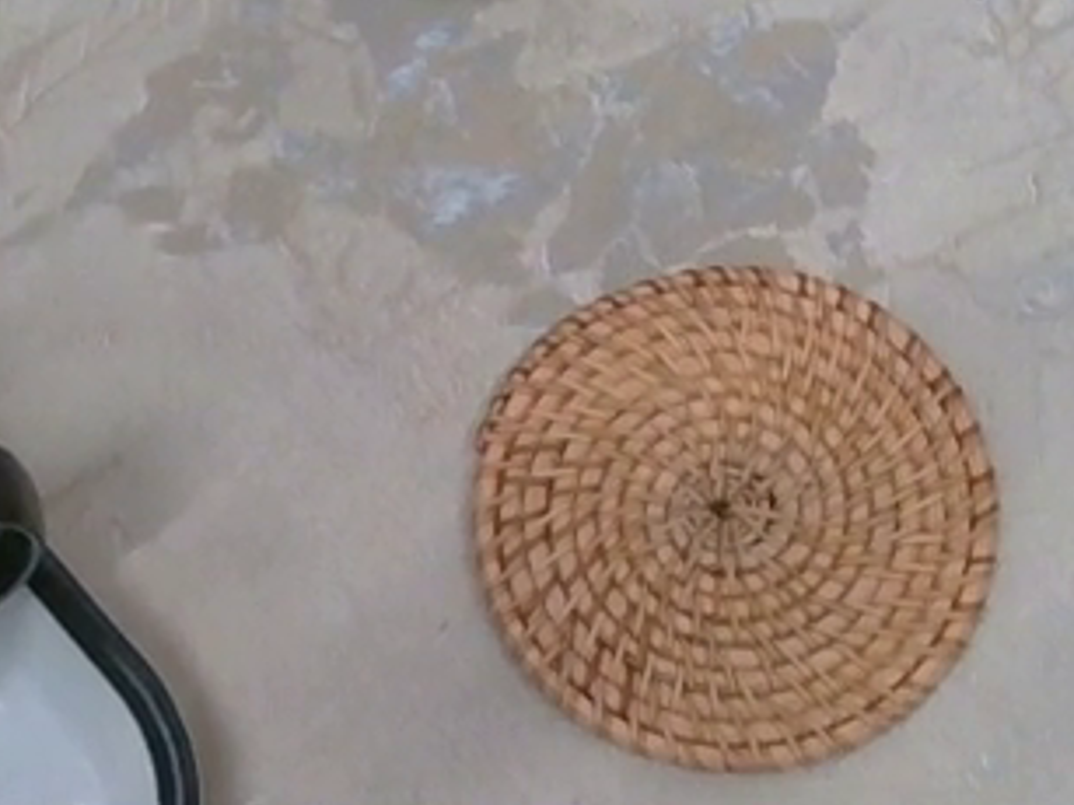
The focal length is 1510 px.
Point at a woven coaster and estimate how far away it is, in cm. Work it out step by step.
Location: (732, 502)
Endpoints: (477, 519), (995, 519)
Size in pixels = 995 - 477 = 518 px
True size ≈ 10.6 cm
Depth = focal length · true size / size in pixels = 1510 · 10.6 / 518 = 30.9 cm
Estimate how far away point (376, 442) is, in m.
0.324
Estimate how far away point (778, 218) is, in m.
0.326
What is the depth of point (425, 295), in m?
0.329
